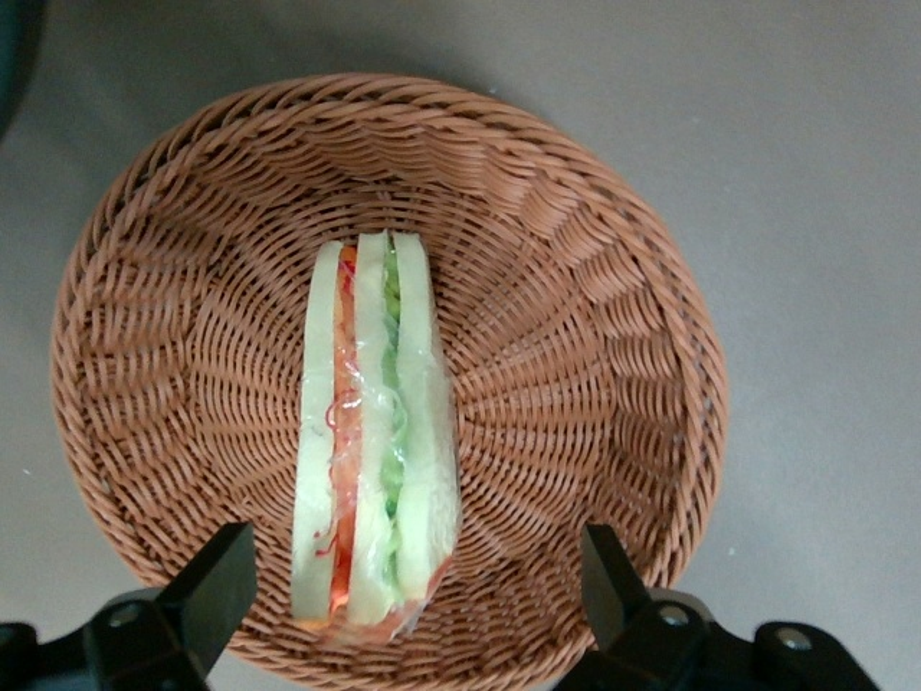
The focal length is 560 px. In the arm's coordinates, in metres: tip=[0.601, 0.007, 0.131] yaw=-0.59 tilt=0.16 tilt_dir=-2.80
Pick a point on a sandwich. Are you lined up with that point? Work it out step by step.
Sandwich: at (376, 490)
Going straight down, the gripper lands at: (441, 463)
Error right in the image ~ -0.021 m
Error up in the image ~ -0.003 m
Image right, in the arm's axes = (cos(yaw), sin(yaw)) = (cos(-0.59), sin(-0.59)) = (0.831, -0.556)
Image up, in the arm's axes = (-sin(yaw), cos(yaw)) = (0.556, 0.831)
Move = error right * image right + error up * image up = -0.021 * (0.831, -0.556) + (-0.003) * (0.556, 0.831) = (-0.019, 0.009) m
New position = tip + move = (0.601, 0.007) + (-0.019, 0.009) = (0.582, 0.016) m
Distance to move = sqrt((-0.019)**2 + 0.009**2) = 0.021 m
Lined up (within 0.02 m)? 0.021 >= 0.02, so no
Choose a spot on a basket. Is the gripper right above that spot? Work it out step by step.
Basket: at (583, 353)
Going straight down, the gripper lands at: (441, 463)
Error right in the image ~ 0.059 m
Error up in the image ~ 0.020 m
Image right, in the arm's axes = (cos(yaw), sin(yaw)) = (cos(-0.59), sin(-0.59)) = (0.831, -0.556)
Image up, in the arm's axes = (-sin(yaw), cos(yaw)) = (0.556, 0.831)
Move = error right * image right + error up * image up = 0.059 * (0.831, -0.556) + 0.020 * (0.556, 0.831) = (0.060, -0.016) m
New position = tip + move = (0.601, 0.007) + (0.060, -0.016) = (0.661, -0.009) m
Distance to move = sqrt(0.060**2 + (-0.016)**2) = 0.062 m
Lined up (within 0.02 m)? 0.062 >= 0.02, so no
